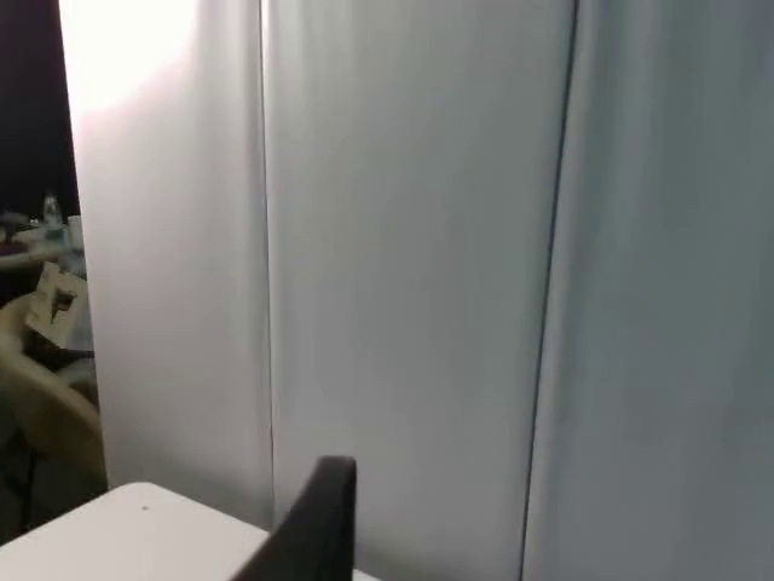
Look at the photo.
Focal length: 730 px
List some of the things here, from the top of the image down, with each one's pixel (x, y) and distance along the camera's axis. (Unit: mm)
1. white partition panel: [166, 105]; 989 mm
2. white partition panel: [413, 145]; 783 mm
3. clear plastic bottle: [52, 216]; 2245 mm
4. white partition panel: [654, 456]; 721 mm

